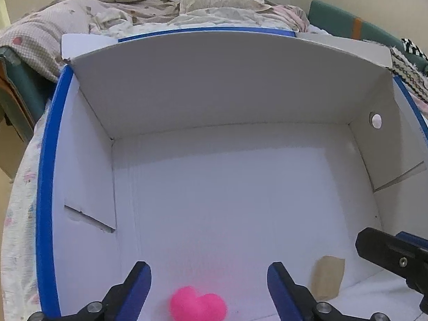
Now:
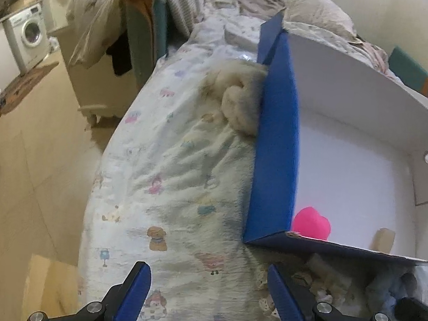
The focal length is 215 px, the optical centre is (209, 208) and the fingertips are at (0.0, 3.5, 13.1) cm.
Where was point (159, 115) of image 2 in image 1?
[25, 210]
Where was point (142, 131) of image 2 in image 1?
[17, 233]
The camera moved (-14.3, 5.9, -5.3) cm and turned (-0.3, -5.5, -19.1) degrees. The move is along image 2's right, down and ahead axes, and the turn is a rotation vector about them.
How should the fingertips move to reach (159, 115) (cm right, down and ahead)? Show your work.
Same point in image 1: (25, 210)
Lens distortion: too large to triangulate
Depth ≈ 28.6 cm
Right of the camera ≈ -7.2 cm
Down from the camera ≈ -13.5 cm
From the fingertips = (right, down, depth) - fingertips = (-7.2, -13.5, 28.6) - (0.0, 3.5, 13.1) = (-7.2, -17.0, 15.5) cm
Between the fingers? no
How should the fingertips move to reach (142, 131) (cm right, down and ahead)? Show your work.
Same point in image 1: (17, 233)
Lens distortion: too large to triangulate
Depth ≈ 27.8 cm
Right of the camera ≈ -9.3 cm
Down from the camera ≈ -10.8 cm
From the fingertips = (right, down, depth) - fingertips = (-9.3, -10.8, 27.8) - (0.0, 3.5, 13.1) = (-9.3, -14.3, 14.7) cm
Between the fingers? no
